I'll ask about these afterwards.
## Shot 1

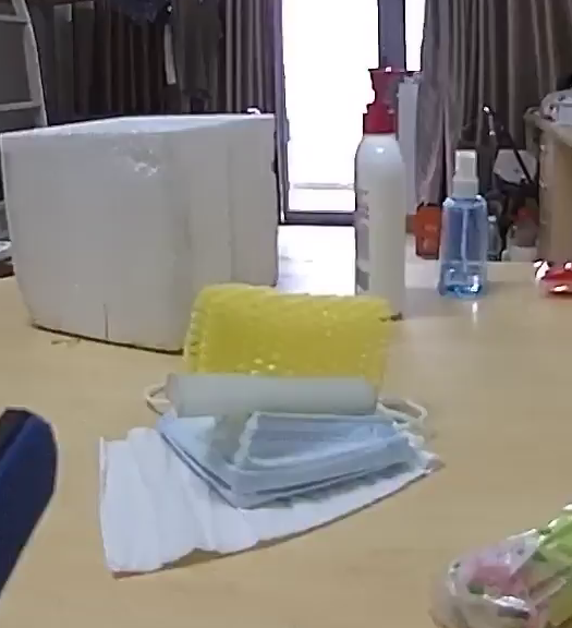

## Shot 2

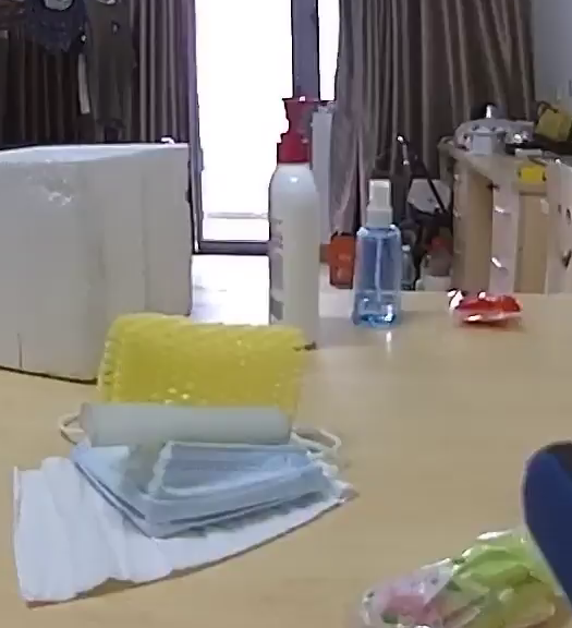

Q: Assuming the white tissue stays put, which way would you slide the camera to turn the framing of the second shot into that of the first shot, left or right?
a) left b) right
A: a
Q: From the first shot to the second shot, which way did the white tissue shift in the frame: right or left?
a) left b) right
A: a
